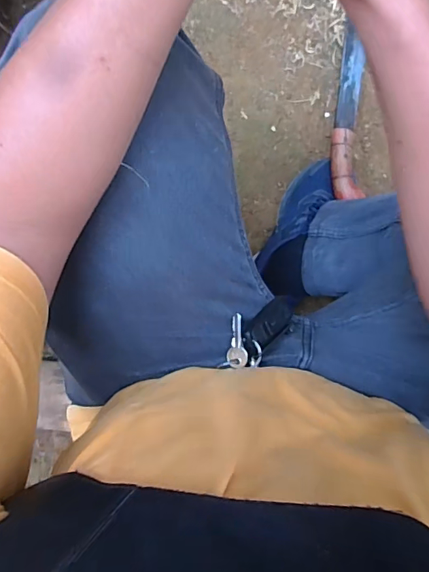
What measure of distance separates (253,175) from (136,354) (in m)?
0.440

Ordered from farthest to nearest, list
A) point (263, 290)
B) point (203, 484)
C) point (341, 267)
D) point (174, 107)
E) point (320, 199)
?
point (320, 199) > point (341, 267) > point (263, 290) > point (174, 107) > point (203, 484)

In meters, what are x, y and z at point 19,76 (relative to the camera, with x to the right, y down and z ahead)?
(-0.108, -0.116, 0.259)

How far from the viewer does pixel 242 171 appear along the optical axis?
2.506ft

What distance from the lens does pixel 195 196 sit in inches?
14.71

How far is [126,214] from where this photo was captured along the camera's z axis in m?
0.354

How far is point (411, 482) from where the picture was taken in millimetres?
266

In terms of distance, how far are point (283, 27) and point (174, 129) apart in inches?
20.58

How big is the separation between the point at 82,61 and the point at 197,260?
0.607 ft

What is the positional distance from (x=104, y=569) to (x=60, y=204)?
199 millimetres

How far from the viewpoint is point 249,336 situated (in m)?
0.444

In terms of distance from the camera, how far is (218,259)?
41.1cm

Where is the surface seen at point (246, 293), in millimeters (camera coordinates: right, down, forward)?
(31, 7, 454)

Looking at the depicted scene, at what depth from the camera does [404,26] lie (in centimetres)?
24.3

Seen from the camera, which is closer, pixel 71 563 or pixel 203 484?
pixel 71 563

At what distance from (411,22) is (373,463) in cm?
25.1

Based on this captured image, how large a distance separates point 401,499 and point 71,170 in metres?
0.261

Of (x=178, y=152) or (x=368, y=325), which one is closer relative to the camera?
(x=178, y=152)

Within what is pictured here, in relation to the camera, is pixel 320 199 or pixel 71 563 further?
pixel 320 199

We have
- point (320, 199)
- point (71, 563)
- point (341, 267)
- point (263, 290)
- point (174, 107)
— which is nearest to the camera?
point (71, 563)

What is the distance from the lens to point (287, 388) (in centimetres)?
40.1

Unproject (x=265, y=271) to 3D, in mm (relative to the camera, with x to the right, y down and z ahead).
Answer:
(73, -21, 672)

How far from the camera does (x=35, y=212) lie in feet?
0.937
